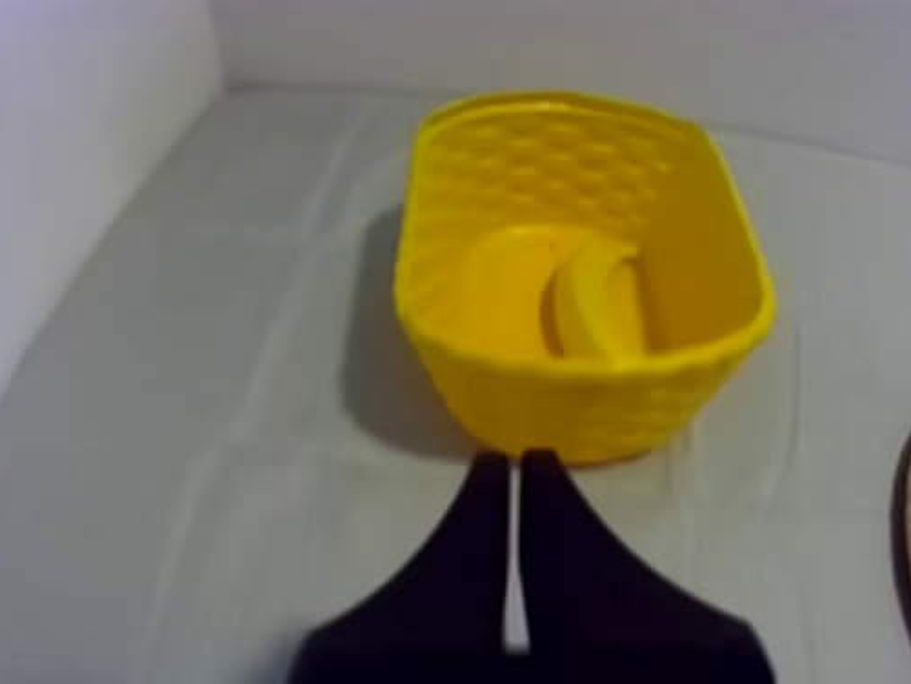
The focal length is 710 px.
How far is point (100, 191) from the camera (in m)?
0.537
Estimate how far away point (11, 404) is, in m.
0.438
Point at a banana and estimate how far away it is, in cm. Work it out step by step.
Position in the image: (600, 306)
Endpoints: (555, 303), (637, 296)
Apparent size = √((637 - 555)² + (303 - 296)²) = 82 px
Real size ≈ 5.9 cm
Depth = focal length · real size / apparent size = 710 · 5.9 / 82 = 51.1 cm
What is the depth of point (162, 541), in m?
0.378
